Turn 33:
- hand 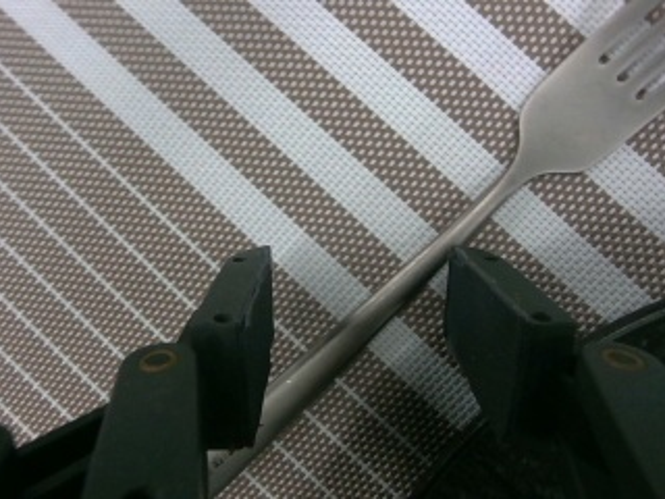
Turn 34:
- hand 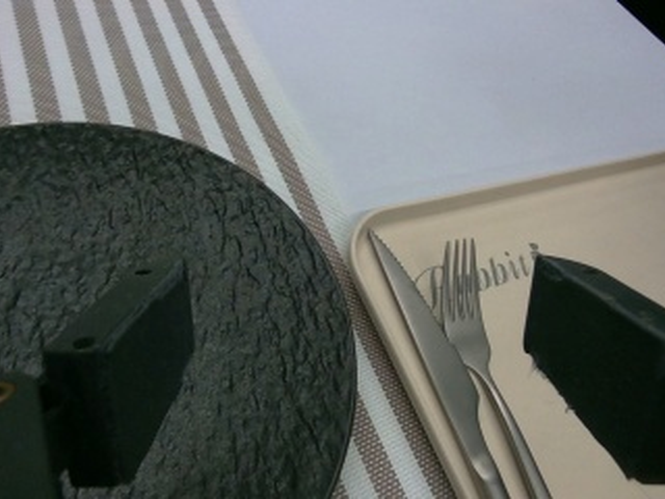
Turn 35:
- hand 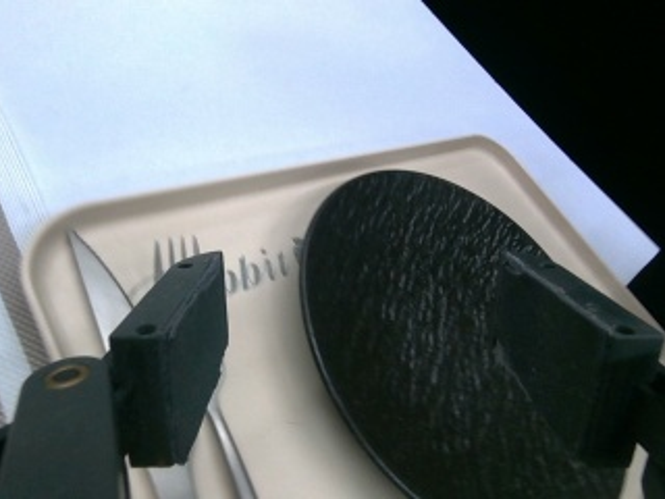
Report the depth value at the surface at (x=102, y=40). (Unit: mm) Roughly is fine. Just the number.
271

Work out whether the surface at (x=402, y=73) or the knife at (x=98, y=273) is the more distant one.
surface at (x=402, y=73)

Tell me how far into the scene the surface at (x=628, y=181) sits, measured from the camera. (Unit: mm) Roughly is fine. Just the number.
808

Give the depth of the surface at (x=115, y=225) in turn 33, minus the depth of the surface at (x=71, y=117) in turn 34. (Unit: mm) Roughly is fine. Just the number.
-110

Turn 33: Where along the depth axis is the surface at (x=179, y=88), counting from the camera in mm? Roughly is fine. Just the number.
118

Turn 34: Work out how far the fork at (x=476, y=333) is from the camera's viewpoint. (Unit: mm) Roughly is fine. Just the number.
232

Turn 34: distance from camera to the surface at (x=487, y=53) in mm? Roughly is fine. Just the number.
399

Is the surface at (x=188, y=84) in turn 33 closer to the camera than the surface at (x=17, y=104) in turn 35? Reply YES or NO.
YES

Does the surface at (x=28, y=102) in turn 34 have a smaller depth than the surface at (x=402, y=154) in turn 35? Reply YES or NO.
YES

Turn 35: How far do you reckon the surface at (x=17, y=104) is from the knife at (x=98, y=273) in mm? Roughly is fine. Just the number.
105

